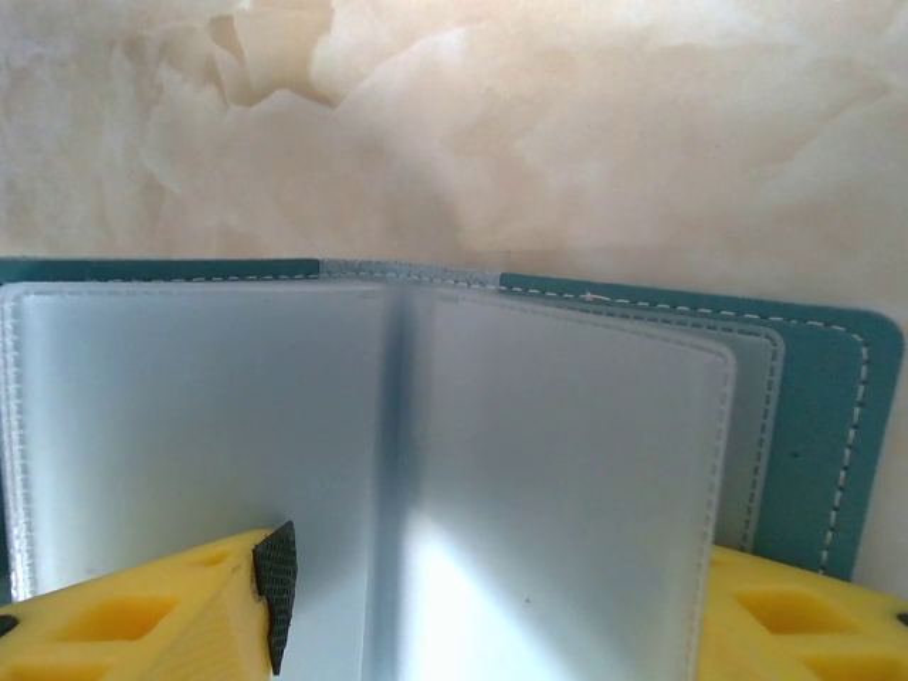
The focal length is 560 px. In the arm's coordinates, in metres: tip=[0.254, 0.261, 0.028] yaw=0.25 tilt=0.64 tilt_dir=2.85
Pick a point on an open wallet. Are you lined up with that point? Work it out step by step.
Open wallet: pixel (837, 412)
Spot straight below the gripper: (458, 557)
Offset right in the picture ≈ 0.052 m
Offset up in the picture ≈ 0.028 m
Picture right, in the arm's axes = (cos(yaw), sin(yaw)) = (cos(0.25), sin(0.25)) = (0.969, 0.247)
Picture up, in the arm's axes = (-sin(yaw), cos(yaw)) = (-0.247, 0.969)
Move = offset right × picture right + offset up × picture up = 0.052 × (0.969, 0.247) + 0.028 × (-0.247, 0.969) = (0.043, 0.040) m
Target = tip + move = (0.254, 0.261) + (0.043, 0.040) = (0.297, 0.301) m
Length of the move = √(0.043² + 0.040²) = 0.059 m
Lined up (within 0.02 m)? 0.059 ≥ 0.02, so no
